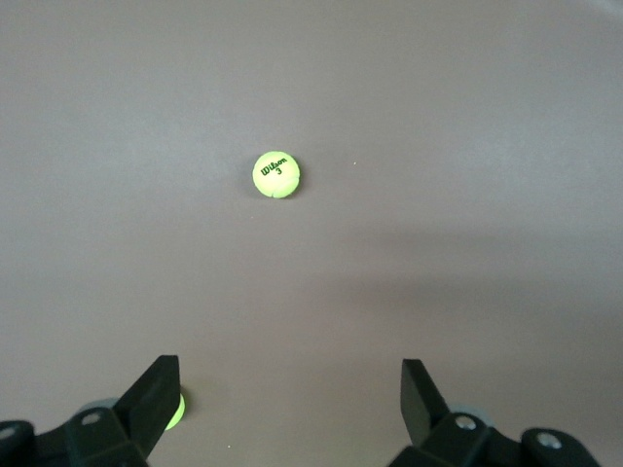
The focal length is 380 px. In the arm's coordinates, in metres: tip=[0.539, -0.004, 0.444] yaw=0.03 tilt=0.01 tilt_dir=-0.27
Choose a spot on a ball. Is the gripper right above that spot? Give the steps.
Ball: pixel (275, 170)
Spot straight below the gripper: (306, 251)
Error right in the image: about -0.039 m
Error up in the image: about 0.124 m
Image right, in the arm's axes = (cos(yaw), sin(yaw)) = (cos(0.03), sin(0.03)) = (1.000, 0.030)
Image up, in the arm's axes = (-sin(yaw), cos(yaw)) = (-0.030, 1.000)
Move = error right * image right + error up * image up = -0.039 * (1.000, 0.030) + 0.124 * (-0.030, 1.000) = (-0.043, 0.123) m
Goal = tip + move = (0.539, -0.004) + (-0.043, 0.123) = (0.496, 0.119) m
Distance to move = sqrt((-0.043)^2 + 0.123^2) = 0.130 m
Lined up (within 0.02 m)? 0.130 >= 0.02, so no
